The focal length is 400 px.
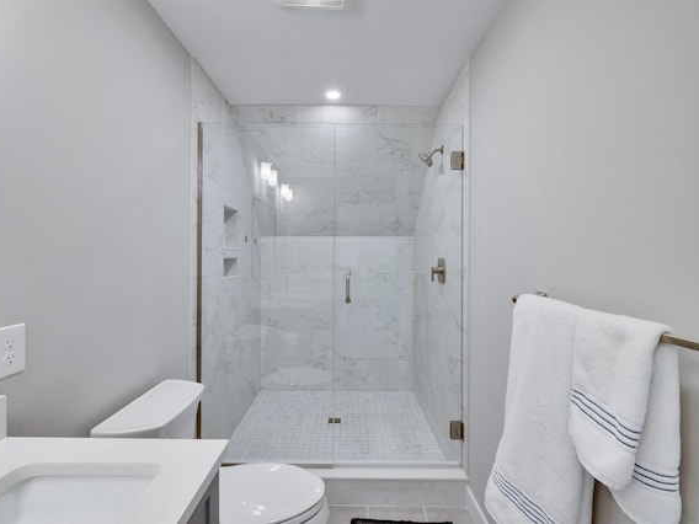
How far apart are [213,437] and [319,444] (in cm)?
62

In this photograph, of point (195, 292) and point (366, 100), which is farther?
point (366, 100)

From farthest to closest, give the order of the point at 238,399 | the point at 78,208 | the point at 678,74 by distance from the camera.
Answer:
the point at 238,399 → the point at 78,208 → the point at 678,74

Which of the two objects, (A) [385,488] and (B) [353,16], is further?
(A) [385,488]

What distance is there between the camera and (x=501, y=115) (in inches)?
67.9

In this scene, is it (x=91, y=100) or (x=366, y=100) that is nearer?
(x=91, y=100)

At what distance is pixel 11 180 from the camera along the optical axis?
99cm

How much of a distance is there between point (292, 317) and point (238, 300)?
363 millimetres

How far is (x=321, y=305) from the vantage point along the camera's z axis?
2567 mm

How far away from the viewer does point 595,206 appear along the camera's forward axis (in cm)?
108

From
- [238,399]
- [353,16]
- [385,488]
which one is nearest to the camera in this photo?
[353,16]

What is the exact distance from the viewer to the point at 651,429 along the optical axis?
80cm

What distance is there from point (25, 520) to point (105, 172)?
1.03 meters

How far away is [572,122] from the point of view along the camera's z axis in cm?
119

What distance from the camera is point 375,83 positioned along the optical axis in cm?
245

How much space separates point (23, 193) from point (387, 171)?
1.99m

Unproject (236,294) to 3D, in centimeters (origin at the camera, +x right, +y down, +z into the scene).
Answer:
(-72, 21, 252)

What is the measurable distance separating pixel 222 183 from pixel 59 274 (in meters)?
1.39

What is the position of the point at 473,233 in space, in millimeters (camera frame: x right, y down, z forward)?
(645, -151, 2089)

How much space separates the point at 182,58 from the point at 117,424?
176 centimetres

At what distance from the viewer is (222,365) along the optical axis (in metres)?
2.39

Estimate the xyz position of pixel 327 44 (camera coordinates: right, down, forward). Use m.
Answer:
(-0.11, -1.10, 2.01)

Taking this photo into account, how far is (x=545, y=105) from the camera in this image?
53.0 inches
